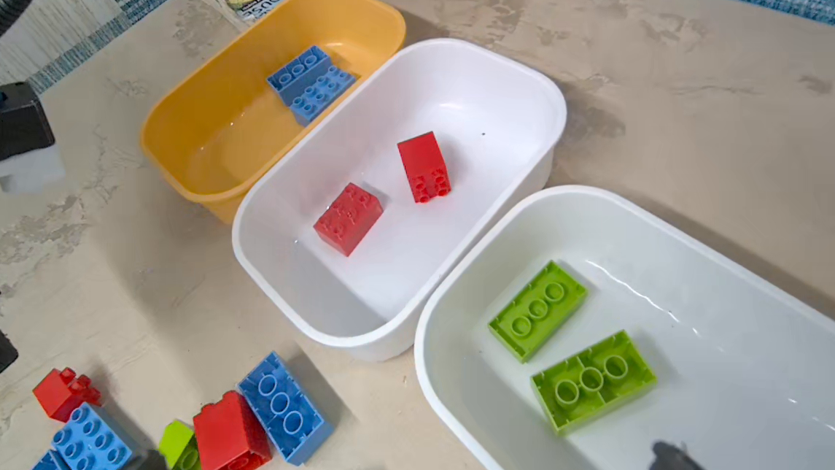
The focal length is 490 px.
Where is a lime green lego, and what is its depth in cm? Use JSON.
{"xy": [588, 384], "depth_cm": 29.5}
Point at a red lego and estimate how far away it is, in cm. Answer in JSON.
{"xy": [350, 217], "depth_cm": 39.5}
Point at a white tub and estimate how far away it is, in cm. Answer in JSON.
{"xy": [451, 89], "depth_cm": 44.7}
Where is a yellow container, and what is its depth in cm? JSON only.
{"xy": [219, 131], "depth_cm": 51.0}
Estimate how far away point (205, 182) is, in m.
0.477
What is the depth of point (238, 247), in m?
0.347
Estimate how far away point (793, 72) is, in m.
0.403
